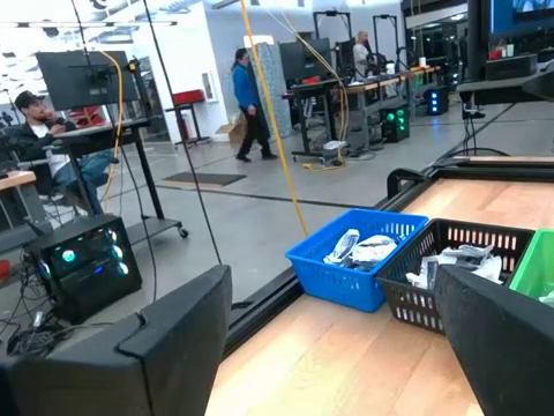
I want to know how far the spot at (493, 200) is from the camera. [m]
It's roughly 0.582 meters from the lens.

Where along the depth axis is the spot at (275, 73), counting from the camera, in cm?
Roughly 449.3 centimeters from the viewpoint.

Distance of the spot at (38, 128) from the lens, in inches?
It's roughly 100.3 inches from the lens.

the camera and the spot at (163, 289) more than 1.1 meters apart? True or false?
True.

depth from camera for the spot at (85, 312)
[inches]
It's roughly 82.8 inches from the lens.

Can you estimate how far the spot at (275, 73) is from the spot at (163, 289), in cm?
~321.0 centimeters

